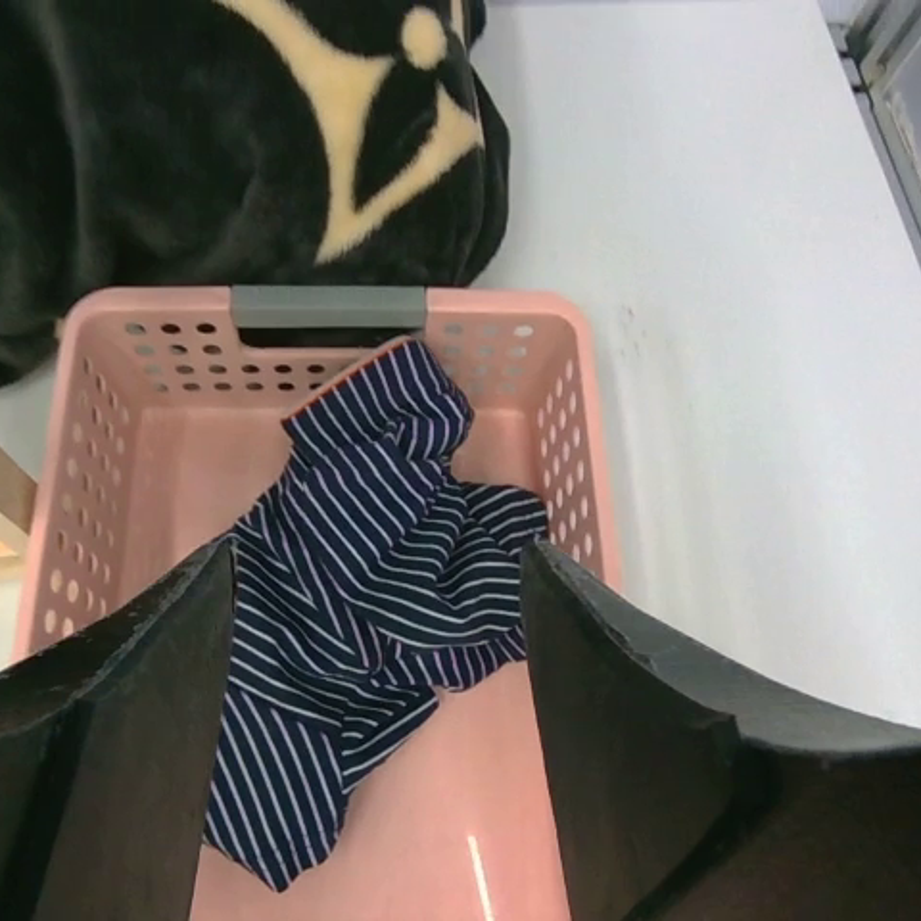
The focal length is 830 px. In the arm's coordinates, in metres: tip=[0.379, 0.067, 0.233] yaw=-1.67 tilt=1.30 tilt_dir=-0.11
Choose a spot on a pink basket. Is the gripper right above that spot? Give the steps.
Pink basket: at (83, 482)
Going straight down, the gripper lands at: (364, 704)
Offset right in the image ≈ -0.113 m
Offset up in the image ≈ 0.080 m
Image right, in the arm's axes = (cos(yaw), sin(yaw)) = (cos(-1.67), sin(-1.67)) = (-0.099, -0.995)
Image up, in the arm's axes = (-sin(yaw), cos(yaw)) = (0.995, -0.099)
Move = offset right * image right + offset up * image up = -0.113 * (-0.099, -0.995) + 0.080 * (0.995, -0.099) = (0.091, 0.105) m
New position = tip + move = (0.379, 0.067) + (0.091, 0.105) = (0.470, 0.172) m
Length of the move = sqrt(0.091^2 + 0.105^2) = 0.139 m
Lined up (within 0.02 m)? 0.139 >= 0.02, so no
